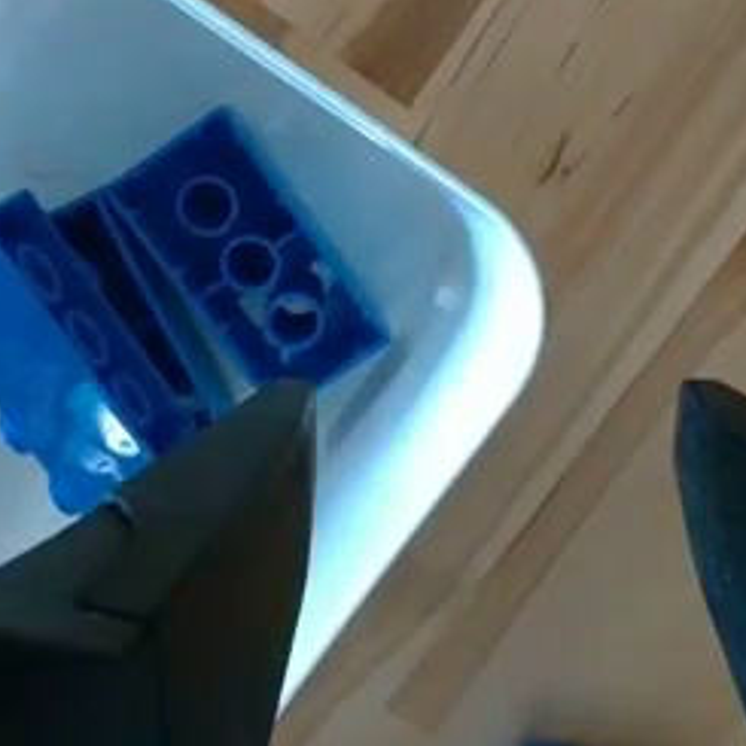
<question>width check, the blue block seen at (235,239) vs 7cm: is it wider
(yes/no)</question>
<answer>no</answer>
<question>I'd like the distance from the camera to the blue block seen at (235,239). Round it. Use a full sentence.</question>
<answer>The blue block seen at (235,239) lies at roughly 21cm from the camera.</answer>
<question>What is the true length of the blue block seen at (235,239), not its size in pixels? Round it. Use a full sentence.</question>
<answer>In the real world, the longest dimension of the blue block seen at (235,239) is about 6cm.</answer>
